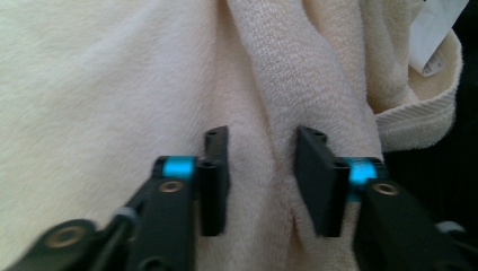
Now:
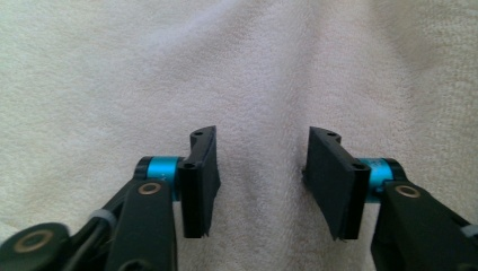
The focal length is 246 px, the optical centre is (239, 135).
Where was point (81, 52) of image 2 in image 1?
out of view
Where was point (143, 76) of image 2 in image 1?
[27, 118]
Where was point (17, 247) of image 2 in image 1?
on the gripper
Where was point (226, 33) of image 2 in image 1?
[127, 60]
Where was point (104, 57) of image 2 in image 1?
out of view
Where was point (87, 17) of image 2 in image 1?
out of view
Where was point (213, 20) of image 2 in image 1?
[113, 46]
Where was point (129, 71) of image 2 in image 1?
[8, 113]
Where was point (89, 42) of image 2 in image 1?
out of view
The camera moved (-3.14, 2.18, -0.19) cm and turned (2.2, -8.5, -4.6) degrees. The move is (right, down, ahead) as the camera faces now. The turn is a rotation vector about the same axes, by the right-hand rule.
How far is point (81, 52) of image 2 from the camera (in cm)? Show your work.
Match in image 1: out of view, so can't triangulate
Depth ≈ 14.1 cm
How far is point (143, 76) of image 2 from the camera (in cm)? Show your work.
Match in image 1: (27, 118)
Lens distortion: small
Without the rotation = (27, 118) rotated by (-2.2, 8.5, 4.6) degrees = (86, 115)
Parallax in x = 86 − 143 = -57 px
Pixels from centre = 86 − 239 = -153 px
Depth = (focal length × move right − pixels from centre × move ahead) / parallax = (246 × (-3.14) − (-153) × (-0.19)) / (-57) = (-772.44 − 29.07) / (-57) = -801.51 / (-57) = 14.1 cm
